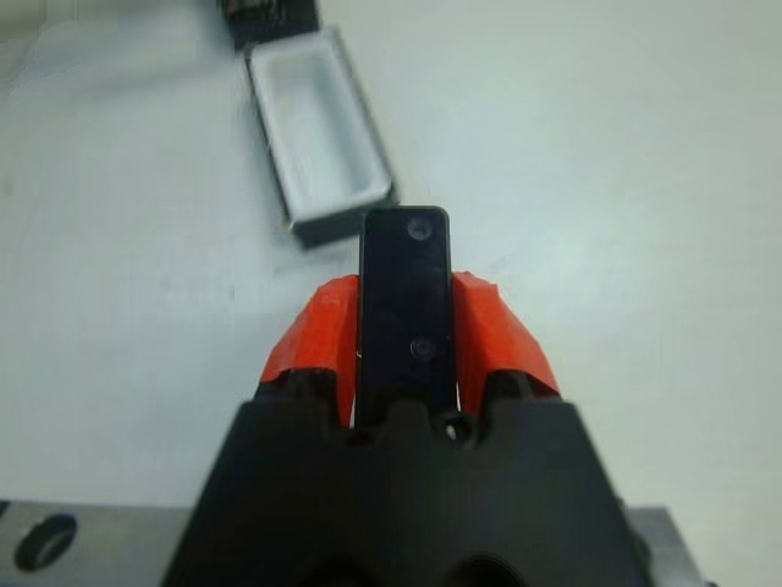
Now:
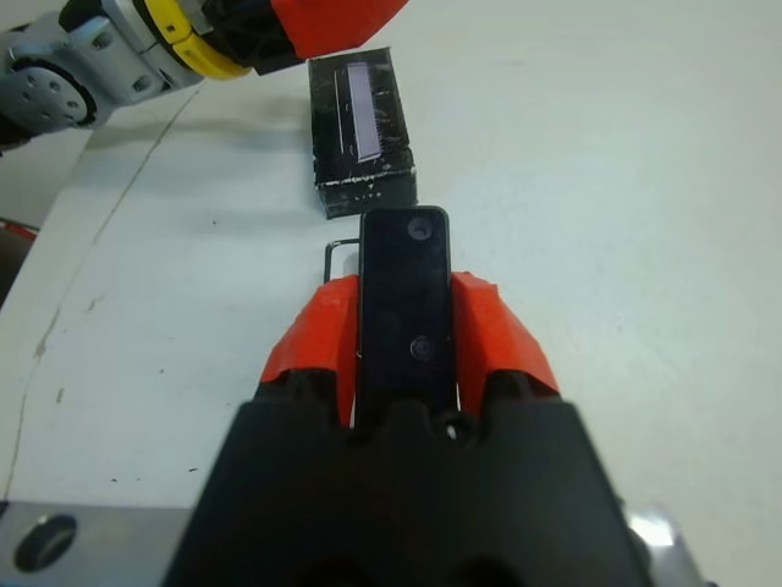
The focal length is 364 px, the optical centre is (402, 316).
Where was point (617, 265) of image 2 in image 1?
[514, 55]
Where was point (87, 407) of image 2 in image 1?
[35, 270]
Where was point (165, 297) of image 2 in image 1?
[87, 160]
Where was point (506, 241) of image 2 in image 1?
[415, 52]
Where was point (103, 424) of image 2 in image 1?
[58, 278]
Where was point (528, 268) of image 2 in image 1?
[440, 69]
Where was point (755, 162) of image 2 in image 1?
out of view
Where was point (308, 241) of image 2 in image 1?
[225, 84]
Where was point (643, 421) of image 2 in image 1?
[559, 158]
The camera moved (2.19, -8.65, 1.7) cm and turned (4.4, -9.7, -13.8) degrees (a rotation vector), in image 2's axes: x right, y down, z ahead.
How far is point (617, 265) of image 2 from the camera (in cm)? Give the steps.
Same point in image 1: (514, 55)
Lens distortion: small
With the camera's turn undone = (514, 55) rotated by (-4.4, 9.7, 13.8) degrees = (638, 118)
Disparity in y = 118 - 265 = -147 px
Pixels from centre = 118 - 316 = -198 px
Depth = (focal length * move down - pixels from centre * move ahead) / disparity = (364 * (-8.65) - (-198) * 1.7) / (-147) = (-3148.6 - (-336.6)) / (-147) = -2812 / (-147) = 19.1 cm
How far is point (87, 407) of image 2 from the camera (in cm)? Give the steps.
Same point in image 1: (35, 270)
Lens distortion: too large to triangulate
Depth by eye: about 17.2 cm
